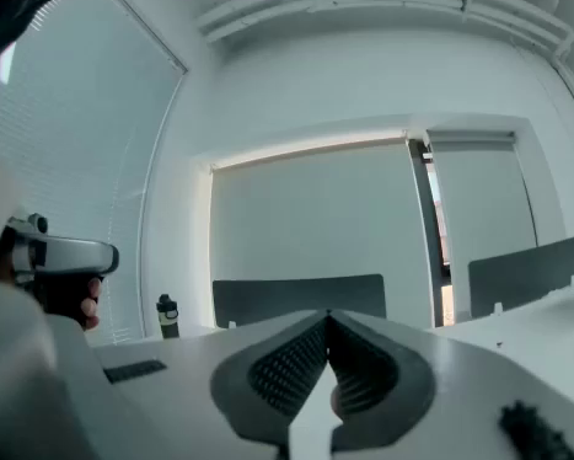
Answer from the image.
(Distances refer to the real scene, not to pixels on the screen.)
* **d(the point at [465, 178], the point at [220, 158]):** 1473 millimeters
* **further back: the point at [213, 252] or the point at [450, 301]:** The point at [213, 252]
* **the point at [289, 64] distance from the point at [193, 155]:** 870 millimeters
